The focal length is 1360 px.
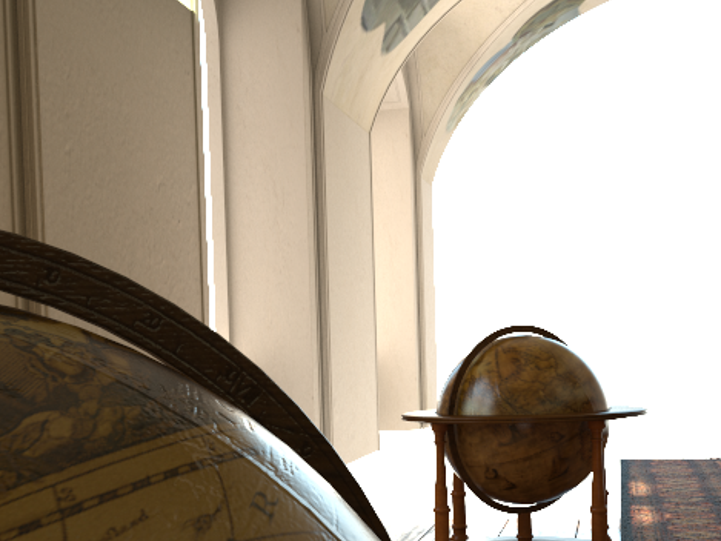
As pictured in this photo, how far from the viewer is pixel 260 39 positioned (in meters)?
15.1

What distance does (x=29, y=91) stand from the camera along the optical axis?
757 cm

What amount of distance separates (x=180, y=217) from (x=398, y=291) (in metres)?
12.7

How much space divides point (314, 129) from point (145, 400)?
14.7m

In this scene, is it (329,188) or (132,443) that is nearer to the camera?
(132,443)

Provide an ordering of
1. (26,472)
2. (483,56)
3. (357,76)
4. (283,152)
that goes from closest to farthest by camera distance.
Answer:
1. (26,472)
2. (283,152)
3. (357,76)
4. (483,56)

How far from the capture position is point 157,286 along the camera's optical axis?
31.2 ft

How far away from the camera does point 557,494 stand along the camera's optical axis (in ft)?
23.7

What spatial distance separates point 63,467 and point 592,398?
6.64 meters

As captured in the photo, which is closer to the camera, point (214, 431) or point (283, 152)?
point (214, 431)

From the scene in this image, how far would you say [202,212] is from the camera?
1068 cm

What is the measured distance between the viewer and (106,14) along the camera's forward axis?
8813 mm

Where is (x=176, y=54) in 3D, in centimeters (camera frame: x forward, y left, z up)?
(1022, 137, 159)

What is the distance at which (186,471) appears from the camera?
0.72m

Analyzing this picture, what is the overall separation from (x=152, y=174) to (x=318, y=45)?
6.13 m

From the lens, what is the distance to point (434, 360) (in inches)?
950

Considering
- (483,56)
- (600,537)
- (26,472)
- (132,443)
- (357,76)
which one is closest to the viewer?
(26,472)

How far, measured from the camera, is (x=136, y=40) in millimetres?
9352

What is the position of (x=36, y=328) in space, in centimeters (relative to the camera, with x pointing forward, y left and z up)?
(81, 20, -3)

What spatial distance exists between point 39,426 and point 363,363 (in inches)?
657

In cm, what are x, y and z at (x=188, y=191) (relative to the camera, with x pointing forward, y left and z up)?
(1035, 130, 60)

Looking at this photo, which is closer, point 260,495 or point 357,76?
point 260,495

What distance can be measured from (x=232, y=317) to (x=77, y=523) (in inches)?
568
